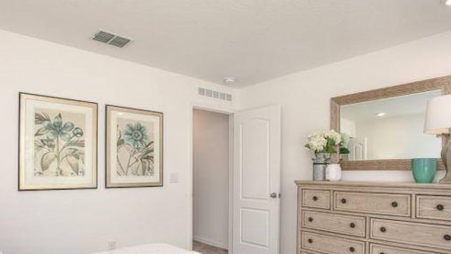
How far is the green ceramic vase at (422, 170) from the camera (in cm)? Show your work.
Edge pixels: (410, 169), (437, 169)
True size ≈ 22.6 cm
Size in the image = 437 - 410 = 27 px
Focal length ≈ 300 px
Depth = focal length × true size / size in the image = 300 × 22.6 / 27 = 251.1 cm
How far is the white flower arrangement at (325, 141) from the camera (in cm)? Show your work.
Edge pixels: (305, 143), (342, 142)
True size ≈ 39.8 cm
Size in the image = √((342 - 305)² + (143 - 142)²) = 37 px
Depth = focal length × true size / size in the image = 300 × 39.8 / 37 = 322.7 cm
